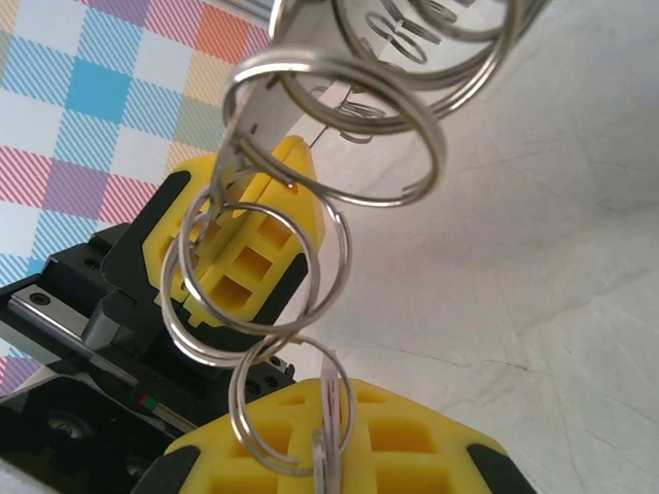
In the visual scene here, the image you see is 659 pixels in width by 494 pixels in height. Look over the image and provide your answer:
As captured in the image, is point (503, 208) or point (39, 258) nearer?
point (503, 208)

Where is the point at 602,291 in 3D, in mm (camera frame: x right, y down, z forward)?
(118, 18, 170)

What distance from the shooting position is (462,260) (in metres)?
0.247

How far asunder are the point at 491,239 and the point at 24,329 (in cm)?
21.8

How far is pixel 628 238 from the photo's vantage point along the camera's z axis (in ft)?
0.543

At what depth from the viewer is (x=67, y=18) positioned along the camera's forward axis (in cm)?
66.3

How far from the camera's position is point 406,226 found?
12.08 inches

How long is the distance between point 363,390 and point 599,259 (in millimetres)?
145

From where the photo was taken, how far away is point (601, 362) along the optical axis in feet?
0.540

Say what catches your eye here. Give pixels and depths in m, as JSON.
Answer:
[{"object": "key", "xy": [328, 403], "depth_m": 0.076}]

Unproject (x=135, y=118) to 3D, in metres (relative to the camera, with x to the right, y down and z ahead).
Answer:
(-0.339, -0.232, 0.720)

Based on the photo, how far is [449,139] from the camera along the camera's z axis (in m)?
0.283

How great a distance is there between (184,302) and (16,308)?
5.7 cm

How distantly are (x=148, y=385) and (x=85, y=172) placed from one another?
700mm

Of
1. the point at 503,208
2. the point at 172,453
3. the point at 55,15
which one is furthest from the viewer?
the point at 55,15

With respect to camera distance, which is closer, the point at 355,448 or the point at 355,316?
the point at 355,448

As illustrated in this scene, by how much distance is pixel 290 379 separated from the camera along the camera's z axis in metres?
0.159

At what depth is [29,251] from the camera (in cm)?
68.1
